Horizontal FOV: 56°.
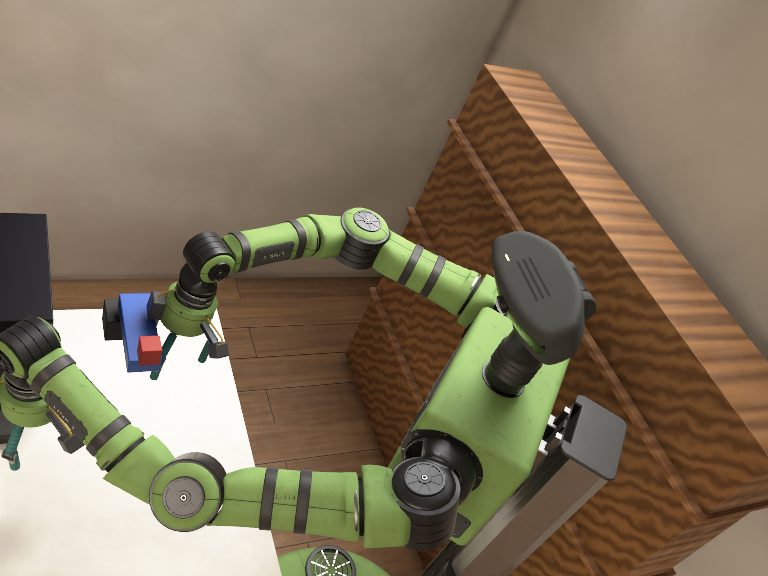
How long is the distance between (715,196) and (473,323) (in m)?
0.833

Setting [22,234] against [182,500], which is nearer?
[182,500]

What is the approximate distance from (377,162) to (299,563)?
4.567 feet

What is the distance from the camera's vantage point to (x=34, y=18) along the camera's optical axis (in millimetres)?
1857

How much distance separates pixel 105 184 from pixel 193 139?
31.7cm

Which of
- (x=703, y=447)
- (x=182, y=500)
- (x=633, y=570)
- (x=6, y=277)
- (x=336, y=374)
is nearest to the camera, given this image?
(x=182, y=500)

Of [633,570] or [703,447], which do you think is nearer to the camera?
[703,447]

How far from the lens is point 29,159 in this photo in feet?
7.066

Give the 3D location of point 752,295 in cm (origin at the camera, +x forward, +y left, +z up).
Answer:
(157.9, -80.0, -1.6)

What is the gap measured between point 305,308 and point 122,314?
1687mm

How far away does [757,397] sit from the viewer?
131.8cm

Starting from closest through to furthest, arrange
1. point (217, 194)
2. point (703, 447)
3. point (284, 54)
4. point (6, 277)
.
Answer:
point (6, 277)
point (703, 447)
point (284, 54)
point (217, 194)

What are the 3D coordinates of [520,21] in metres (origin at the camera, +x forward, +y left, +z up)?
(2.274, -0.427, 0.833)

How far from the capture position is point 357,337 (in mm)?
2646

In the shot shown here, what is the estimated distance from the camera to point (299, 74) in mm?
2237

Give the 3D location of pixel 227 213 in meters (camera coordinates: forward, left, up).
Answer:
(2.567, 0.553, 0.263)

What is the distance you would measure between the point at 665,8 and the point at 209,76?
4.126ft

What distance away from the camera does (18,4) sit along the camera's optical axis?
181.9cm

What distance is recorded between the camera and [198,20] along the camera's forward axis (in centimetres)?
200.3

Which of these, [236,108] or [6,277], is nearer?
[6,277]

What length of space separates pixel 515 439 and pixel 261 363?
1.701 m

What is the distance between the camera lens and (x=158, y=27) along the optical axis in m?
1.981

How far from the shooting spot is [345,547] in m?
2.212
